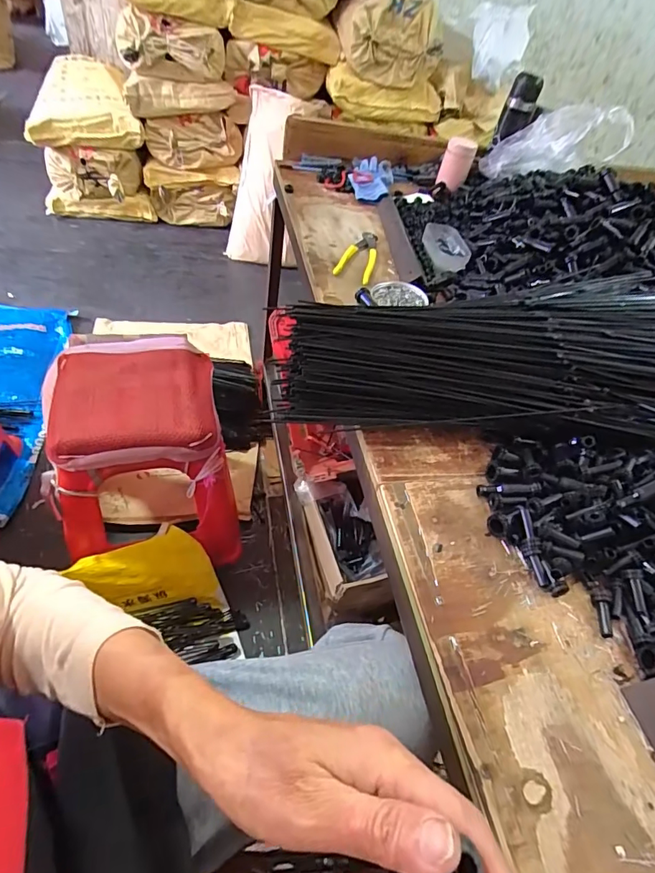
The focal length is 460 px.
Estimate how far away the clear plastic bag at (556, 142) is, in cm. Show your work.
Edge pixels: (479, 160), (634, 133)
Physical span ≈ 32.7 cm
Span in pixels = sqrt((634 - 479)^2 + (160 - 133)^2) = 157 px
Distance from the camera = focal length * physical span / span in pixels = 460 * 32.7 / 157 = 95.8 cm
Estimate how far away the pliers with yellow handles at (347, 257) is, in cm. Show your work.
Edge pixels: (377, 237), (361, 281)
Physical span ≈ 8.2 cm
Span in pixels = sqrt((377 - 361)^2 + (281 - 237)^2) = 47 px
Distance from the camera = focal length * physical span / span in pixels = 460 * 8.2 / 47 = 80.3 cm
